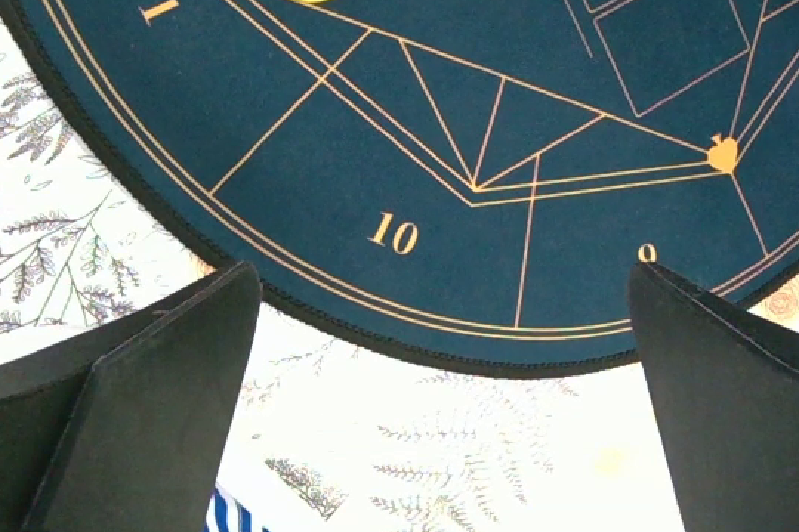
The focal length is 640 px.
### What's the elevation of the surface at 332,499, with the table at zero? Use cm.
Roughly 0.0 centimeters.

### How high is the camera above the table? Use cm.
Roughly 31.5 centimeters.

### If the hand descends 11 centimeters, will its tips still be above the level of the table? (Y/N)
Y.

